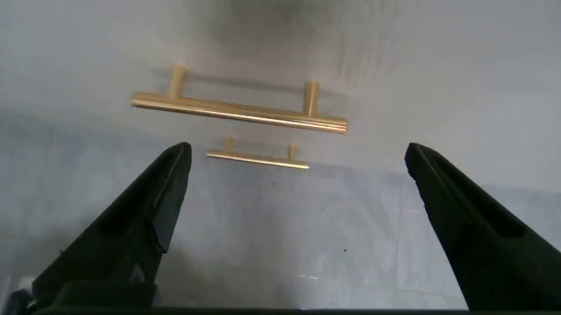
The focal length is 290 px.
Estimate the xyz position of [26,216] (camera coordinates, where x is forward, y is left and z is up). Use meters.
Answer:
(0.579, 0.513, -0.121)

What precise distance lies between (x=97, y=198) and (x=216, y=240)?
0.257 metres

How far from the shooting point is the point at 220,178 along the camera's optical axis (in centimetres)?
57.2

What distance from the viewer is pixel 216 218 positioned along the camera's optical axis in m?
0.570

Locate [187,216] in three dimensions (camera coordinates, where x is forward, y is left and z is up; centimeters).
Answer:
(57.6, 18.5, -12.0)

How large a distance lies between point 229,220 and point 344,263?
0.813 ft

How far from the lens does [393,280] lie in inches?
22.63

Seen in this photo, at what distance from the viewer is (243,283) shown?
0.574 m

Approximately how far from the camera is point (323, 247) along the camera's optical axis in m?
0.575

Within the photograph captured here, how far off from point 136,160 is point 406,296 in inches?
24.15

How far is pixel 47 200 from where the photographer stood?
58.2 centimetres

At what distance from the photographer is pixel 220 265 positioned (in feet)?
1.876

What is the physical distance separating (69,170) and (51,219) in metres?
0.104

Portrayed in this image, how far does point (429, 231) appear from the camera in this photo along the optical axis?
58.3 cm

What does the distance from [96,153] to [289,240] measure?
434 mm

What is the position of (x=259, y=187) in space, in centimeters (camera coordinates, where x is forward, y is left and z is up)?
(56.7, 3.8, -6.1)

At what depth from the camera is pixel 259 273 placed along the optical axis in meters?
0.574

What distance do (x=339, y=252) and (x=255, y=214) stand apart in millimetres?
186
